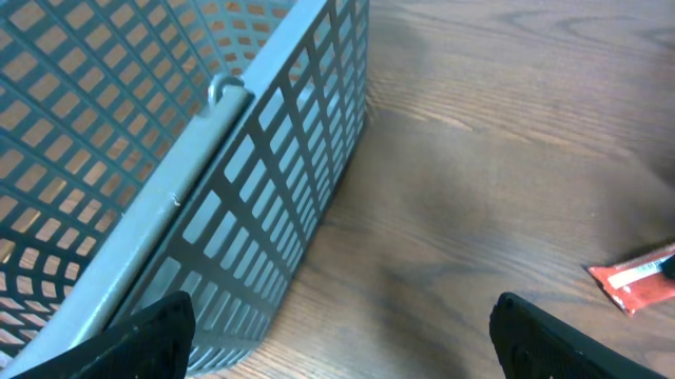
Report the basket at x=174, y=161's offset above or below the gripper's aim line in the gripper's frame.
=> 2.6 centimeters up
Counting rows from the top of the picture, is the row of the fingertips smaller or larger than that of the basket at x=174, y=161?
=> larger
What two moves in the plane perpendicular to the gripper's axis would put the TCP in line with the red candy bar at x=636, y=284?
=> 29.4 centimeters to the right, then 16.0 centimeters down
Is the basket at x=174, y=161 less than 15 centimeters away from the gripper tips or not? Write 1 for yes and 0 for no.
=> 1
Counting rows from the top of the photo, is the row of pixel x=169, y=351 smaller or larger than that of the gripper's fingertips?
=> larger
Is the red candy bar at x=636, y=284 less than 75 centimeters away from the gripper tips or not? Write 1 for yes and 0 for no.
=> 1
